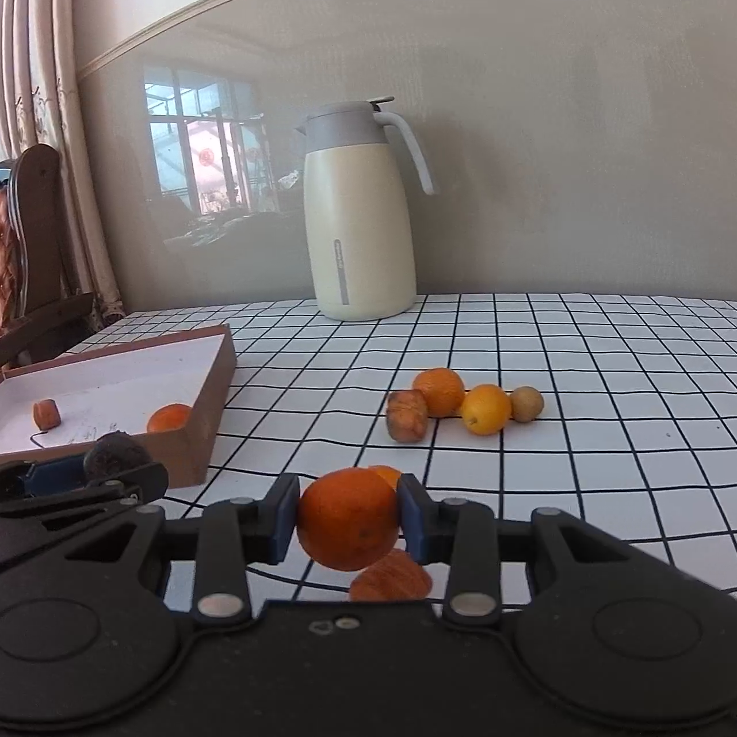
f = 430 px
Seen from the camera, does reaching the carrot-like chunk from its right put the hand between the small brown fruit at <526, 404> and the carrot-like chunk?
yes

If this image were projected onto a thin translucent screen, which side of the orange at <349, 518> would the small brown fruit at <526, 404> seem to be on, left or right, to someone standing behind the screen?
left

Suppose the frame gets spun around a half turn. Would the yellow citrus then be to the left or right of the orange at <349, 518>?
left

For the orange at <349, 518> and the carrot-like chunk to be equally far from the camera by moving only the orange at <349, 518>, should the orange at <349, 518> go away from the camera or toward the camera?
away from the camera

